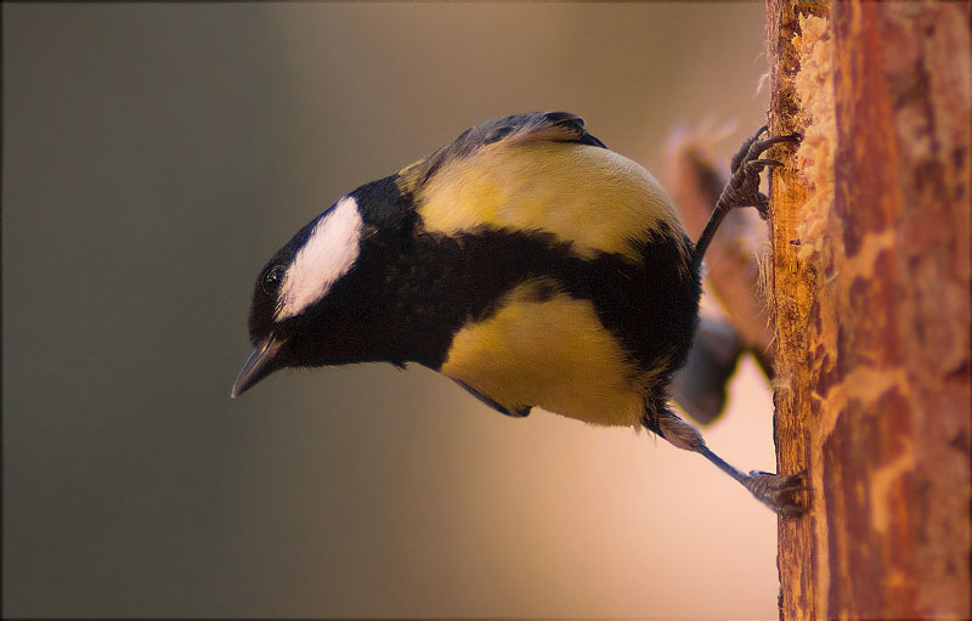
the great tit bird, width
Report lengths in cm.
About 5.1 cm.
